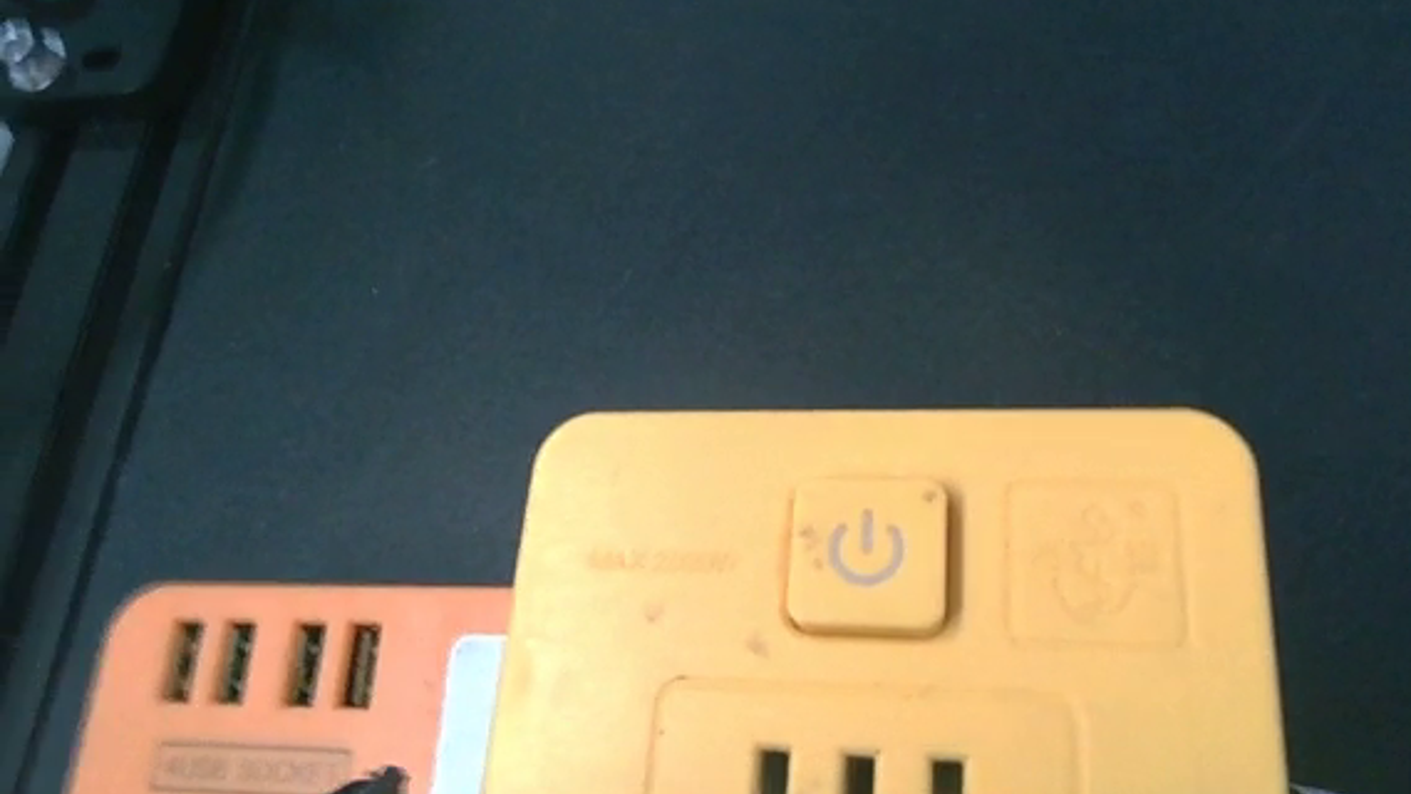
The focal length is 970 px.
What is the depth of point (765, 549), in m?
0.08
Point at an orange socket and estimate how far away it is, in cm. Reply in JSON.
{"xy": [244, 698], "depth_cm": 14.8}
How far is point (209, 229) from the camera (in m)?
0.22
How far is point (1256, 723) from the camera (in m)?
0.07
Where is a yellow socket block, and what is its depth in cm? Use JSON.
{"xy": [884, 780], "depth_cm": 7.0}
